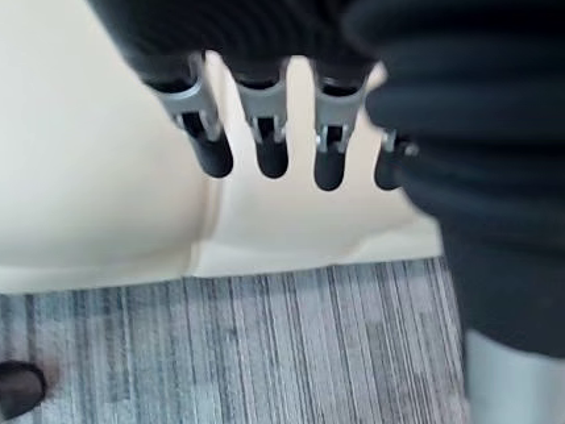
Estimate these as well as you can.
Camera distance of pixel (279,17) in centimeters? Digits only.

6.4

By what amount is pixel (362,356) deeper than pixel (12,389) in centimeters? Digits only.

11.3

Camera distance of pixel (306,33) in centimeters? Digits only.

6.7

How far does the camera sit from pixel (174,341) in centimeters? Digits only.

56.1

